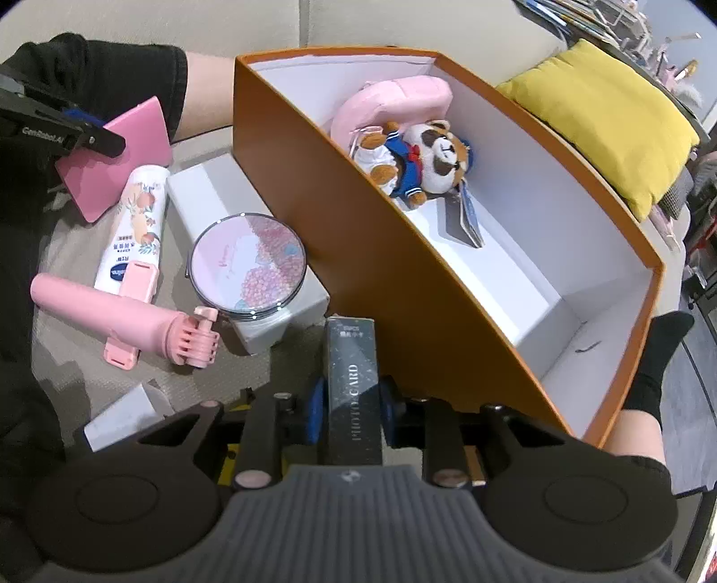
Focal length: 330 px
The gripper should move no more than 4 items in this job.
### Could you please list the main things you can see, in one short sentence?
There is an open orange-brown box holding a plush toy and a pink padded item, with a dark grey box, white boxes, a round patterned item, a white tube, pink items and a yellow cushion around it.

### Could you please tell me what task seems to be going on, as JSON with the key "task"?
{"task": "packing small items into an open box"}

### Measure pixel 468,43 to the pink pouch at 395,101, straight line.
approx. 0.468 m

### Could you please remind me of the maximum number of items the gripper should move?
The gripper should move no more than 4 items.

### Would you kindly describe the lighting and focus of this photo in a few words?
Bright lighting with shadows, mostly sharp.

